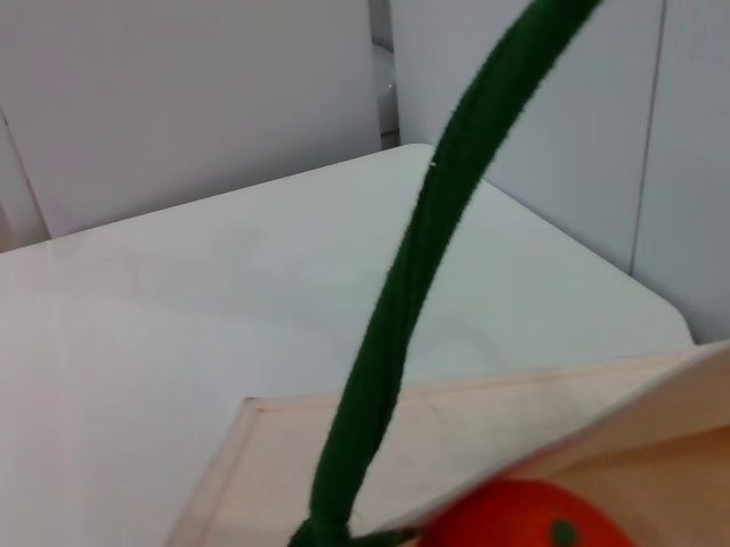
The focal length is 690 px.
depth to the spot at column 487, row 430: 40.6 cm.
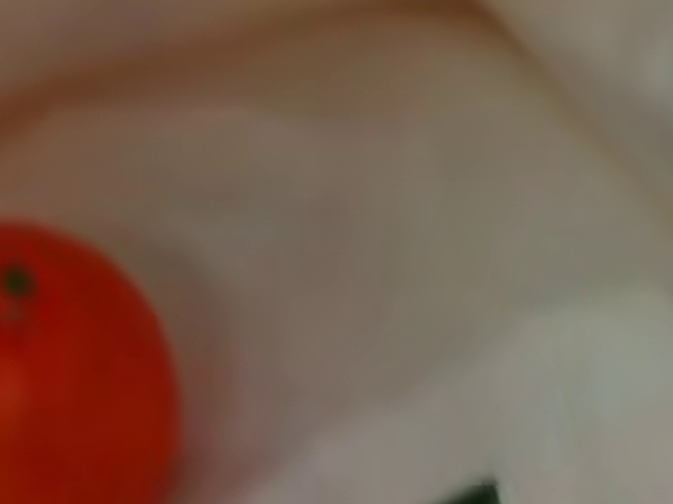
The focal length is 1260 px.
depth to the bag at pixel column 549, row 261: 28.2 cm.
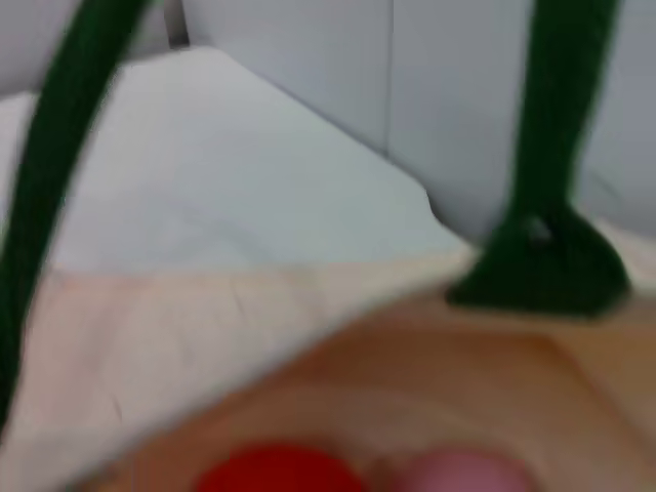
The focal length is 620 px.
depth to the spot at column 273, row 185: 50.4 cm.
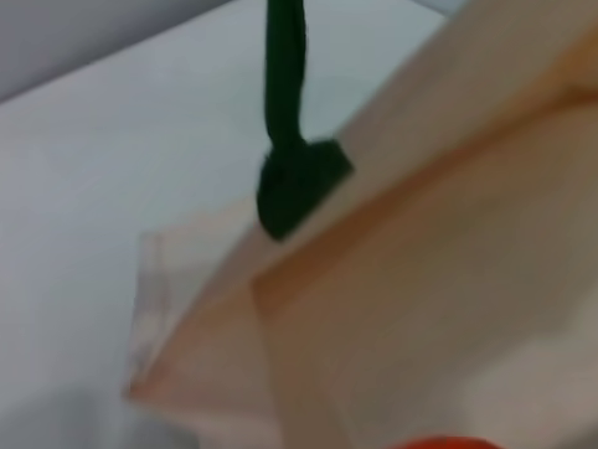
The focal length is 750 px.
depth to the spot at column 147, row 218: 54.7 cm.
